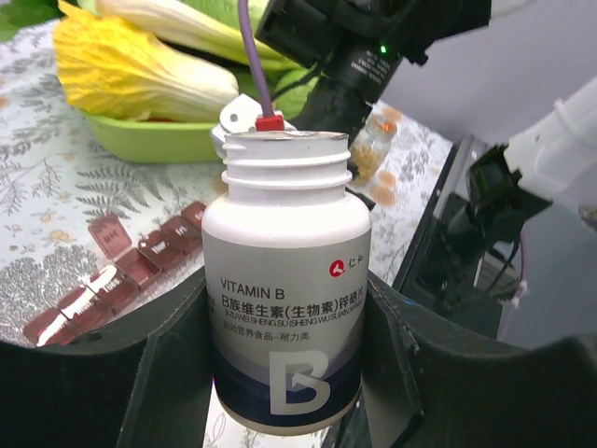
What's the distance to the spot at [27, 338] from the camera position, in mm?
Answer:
About 303 mm.
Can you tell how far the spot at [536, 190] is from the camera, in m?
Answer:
About 0.380 m.
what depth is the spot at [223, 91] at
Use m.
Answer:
About 0.425 m.
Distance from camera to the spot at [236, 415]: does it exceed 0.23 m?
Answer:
No.
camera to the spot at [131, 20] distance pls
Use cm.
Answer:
About 37.2 cm.
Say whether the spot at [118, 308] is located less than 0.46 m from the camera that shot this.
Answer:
Yes.
